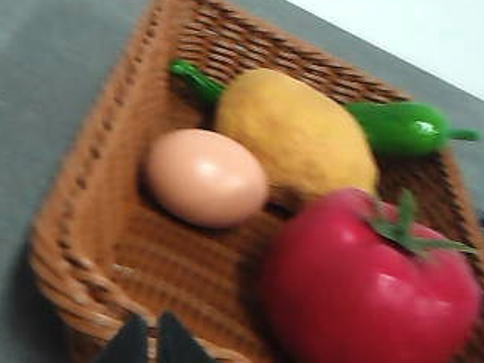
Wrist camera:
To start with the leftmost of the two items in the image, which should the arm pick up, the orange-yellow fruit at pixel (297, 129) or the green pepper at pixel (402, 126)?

The orange-yellow fruit.

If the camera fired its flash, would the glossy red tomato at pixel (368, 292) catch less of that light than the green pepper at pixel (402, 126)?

No.

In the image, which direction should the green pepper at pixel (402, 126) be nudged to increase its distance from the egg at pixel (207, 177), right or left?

Right.

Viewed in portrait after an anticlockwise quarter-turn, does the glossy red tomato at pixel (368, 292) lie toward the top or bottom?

Top.

